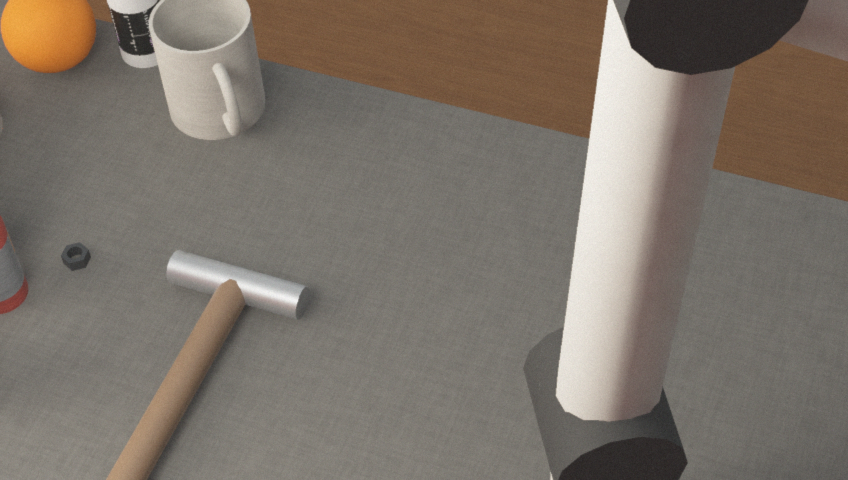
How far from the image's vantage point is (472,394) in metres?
1.146

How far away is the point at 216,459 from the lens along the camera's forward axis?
1120mm

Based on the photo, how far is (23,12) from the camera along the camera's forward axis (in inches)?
52.33

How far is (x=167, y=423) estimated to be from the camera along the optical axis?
111.6 cm

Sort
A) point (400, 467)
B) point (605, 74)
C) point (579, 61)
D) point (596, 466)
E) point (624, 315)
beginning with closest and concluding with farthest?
point (605, 74) → point (624, 315) → point (596, 466) → point (400, 467) → point (579, 61)

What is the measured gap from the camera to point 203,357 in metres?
1.151

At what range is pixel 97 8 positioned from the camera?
240.2 cm

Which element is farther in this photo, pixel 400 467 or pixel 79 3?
pixel 79 3

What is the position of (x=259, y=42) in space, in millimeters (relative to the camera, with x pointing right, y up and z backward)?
(-247, 297, -2337)

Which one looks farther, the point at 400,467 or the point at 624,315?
the point at 400,467

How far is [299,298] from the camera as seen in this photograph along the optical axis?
46.46 inches

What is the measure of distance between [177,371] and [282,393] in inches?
3.11

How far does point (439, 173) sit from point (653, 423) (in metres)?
0.459

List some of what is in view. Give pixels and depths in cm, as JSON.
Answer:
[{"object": "mug", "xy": [209, 77], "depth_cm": 126.6}, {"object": "hammer", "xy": [202, 347], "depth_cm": 115.4}]

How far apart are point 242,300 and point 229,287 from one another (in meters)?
0.014

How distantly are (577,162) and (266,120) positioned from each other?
269 millimetres

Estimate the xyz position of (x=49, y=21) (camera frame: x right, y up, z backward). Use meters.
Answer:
(-0.320, 0.187, -1.327)

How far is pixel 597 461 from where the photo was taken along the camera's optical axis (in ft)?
2.861
